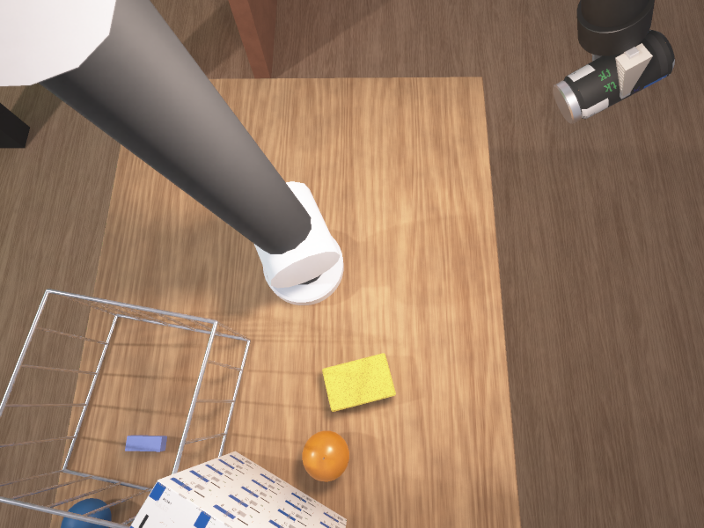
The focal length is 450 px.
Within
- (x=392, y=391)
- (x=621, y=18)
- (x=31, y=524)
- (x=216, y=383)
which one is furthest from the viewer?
(x=31, y=524)

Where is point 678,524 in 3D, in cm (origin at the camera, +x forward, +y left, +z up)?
(142.4, -102.5, -81.8)

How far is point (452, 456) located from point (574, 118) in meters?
0.552

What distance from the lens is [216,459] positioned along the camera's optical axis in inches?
25.35

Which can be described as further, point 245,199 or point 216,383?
point 216,383

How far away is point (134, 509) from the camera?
725 millimetres

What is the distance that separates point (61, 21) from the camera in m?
0.201

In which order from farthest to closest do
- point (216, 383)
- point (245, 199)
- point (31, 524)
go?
point (31, 524), point (216, 383), point (245, 199)

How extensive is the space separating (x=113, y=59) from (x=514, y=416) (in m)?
1.580

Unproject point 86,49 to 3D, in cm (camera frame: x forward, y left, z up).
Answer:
(21.8, 12.8, 10.3)

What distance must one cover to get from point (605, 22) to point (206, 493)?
2.288 feet

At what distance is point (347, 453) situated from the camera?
69.6 cm

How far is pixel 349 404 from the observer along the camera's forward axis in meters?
0.726

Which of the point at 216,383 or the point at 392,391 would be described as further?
the point at 216,383

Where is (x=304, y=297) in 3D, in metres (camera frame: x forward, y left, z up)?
(0.783, 0.081, -0.059)

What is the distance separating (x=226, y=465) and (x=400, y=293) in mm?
393

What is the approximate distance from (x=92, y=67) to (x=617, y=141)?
79.76 inches

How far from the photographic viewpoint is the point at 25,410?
1579 mm

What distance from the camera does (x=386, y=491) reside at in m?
0.722

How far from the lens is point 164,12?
6.831 feet

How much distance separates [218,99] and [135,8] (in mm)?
106

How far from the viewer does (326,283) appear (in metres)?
0.789

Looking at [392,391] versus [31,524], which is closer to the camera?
[392,391]
